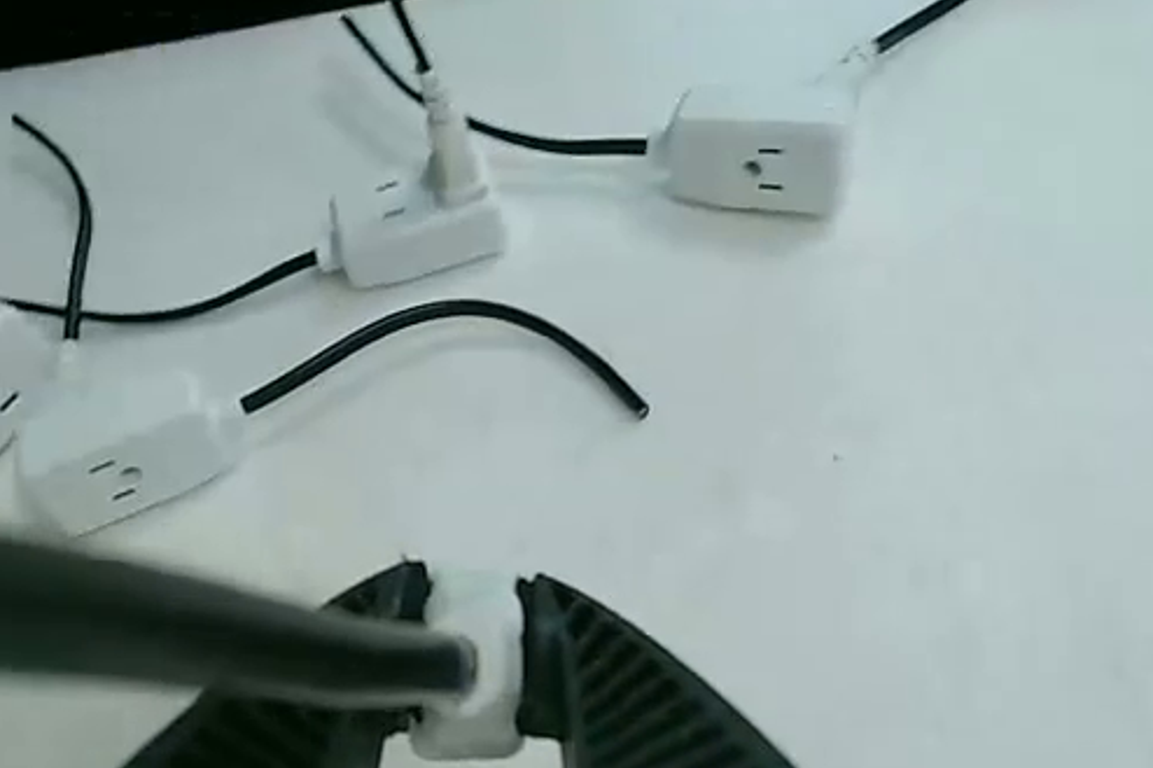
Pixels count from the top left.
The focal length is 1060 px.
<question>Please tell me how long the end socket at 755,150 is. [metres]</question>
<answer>0.047</answer>
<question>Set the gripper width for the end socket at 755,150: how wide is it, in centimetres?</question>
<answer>3.1</answer>
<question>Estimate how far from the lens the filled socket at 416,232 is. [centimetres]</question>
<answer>28.4</answer>
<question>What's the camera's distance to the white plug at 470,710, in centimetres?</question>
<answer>11.8</answer>
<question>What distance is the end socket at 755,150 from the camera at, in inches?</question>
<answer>10.6</answer>
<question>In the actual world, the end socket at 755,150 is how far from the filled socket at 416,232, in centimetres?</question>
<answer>9.0</answer>
